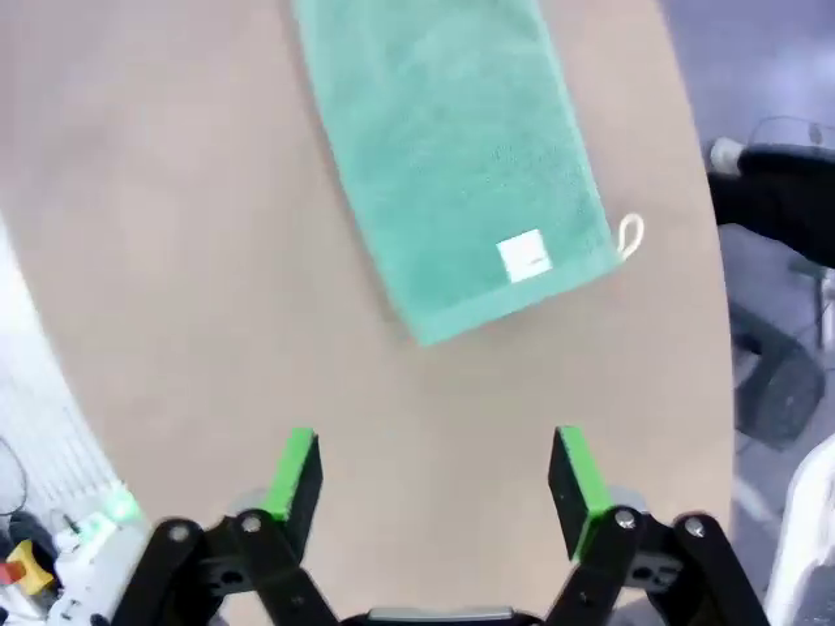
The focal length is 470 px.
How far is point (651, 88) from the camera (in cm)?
31.4
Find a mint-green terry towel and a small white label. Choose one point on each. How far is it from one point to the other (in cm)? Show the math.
Mint-green terry towel: pixel (441, 97), depth ≈ 30.8 cm
Small white label: pixel (523, 253), depth ≈ 34.4 cm
Difference across the image ≈ 12.5 cm
Depth difference = 34.4 − 30.8 = 3.6 cm
Straight-line distance = √(difference across the image² + depth difference²) = √(12.5² + 3.6²) = 13.0 cm
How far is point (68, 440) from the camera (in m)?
0.514
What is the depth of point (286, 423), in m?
0.371
